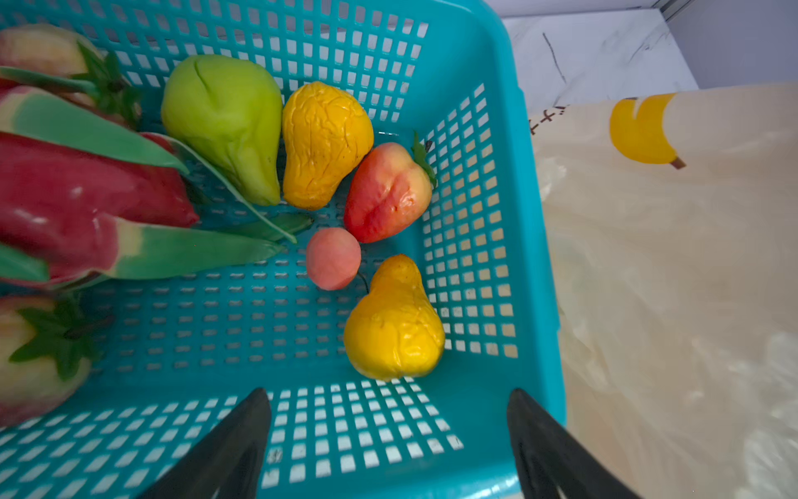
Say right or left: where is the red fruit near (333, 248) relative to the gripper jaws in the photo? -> left
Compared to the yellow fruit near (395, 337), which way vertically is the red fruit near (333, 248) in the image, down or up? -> up
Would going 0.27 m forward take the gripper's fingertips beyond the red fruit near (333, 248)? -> yep
